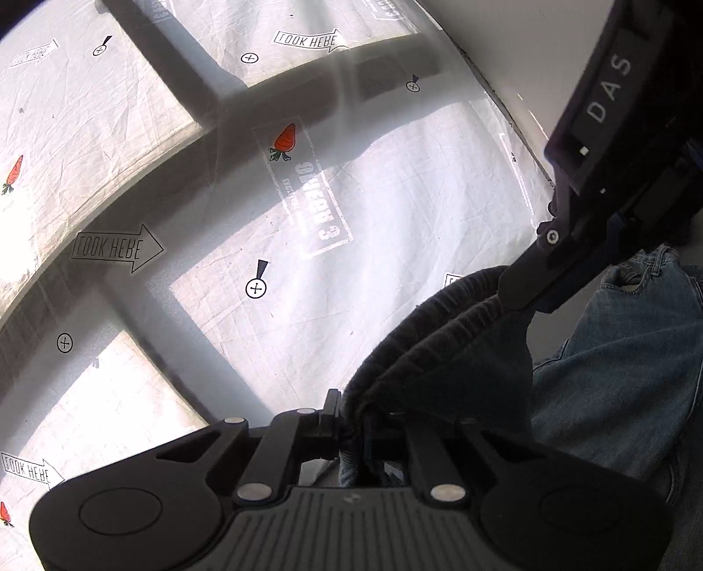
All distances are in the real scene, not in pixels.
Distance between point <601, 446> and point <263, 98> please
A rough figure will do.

0.61 m

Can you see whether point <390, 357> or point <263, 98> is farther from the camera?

Point <263, 98>

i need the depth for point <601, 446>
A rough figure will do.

0.21 m

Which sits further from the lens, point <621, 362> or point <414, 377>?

Point <621, 362>

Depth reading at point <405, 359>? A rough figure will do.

0.12 m

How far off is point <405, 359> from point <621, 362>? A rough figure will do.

0.28 m

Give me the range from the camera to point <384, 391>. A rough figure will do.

0.12 m

